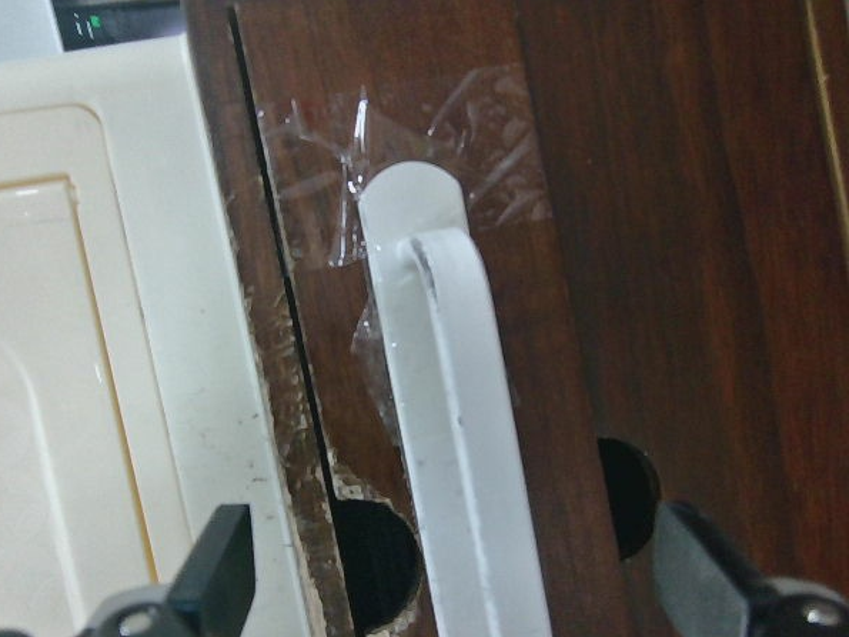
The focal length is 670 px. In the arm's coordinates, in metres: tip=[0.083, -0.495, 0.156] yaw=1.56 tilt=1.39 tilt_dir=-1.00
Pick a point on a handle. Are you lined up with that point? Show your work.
Handle: at (444, 359)
Going straight down, the gripper lands at: (461, 499)
Error right in the picture ≈ -0.018 m
Error up in the picture ≈ 0.029 m
Picture right, in the arm's axes = (cos(yaw), sin(yaw)) = (cos(1.56), sin(1.56)) = (0.011, 1.000)
Picture up, in the arm's axes = (-sin(yaw), cos(yaw)) = (-1.000, 0.011)
Move = error right × picture right + error up × picture up = -0.018 × (0.011, 1.000) + 0.029 × (-1.000, 0.011) = (-0.029, -0.018) m
Goal = tip + move = (0.083, -0.495) + (-0.029, -0.018) = (0.054, -0.513) m
Length of the move = √((-0.029)² + (-0.018)²) = 0.034 m
Lined up (within 0.02 m)? 0.034 ≥ 0.02, so no
